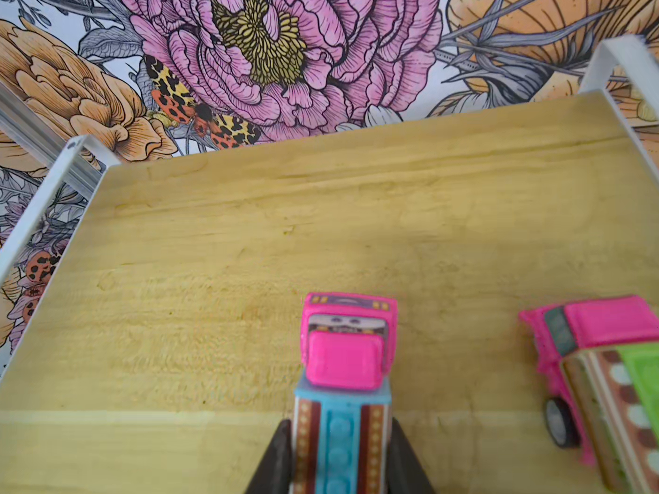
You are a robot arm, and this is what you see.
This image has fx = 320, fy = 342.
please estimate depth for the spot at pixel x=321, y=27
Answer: ~31.0 centimeters
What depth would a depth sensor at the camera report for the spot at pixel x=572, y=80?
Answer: ~28.2 centimeters
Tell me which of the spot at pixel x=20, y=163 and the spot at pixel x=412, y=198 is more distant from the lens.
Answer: the spot at pixel x=20, y=163
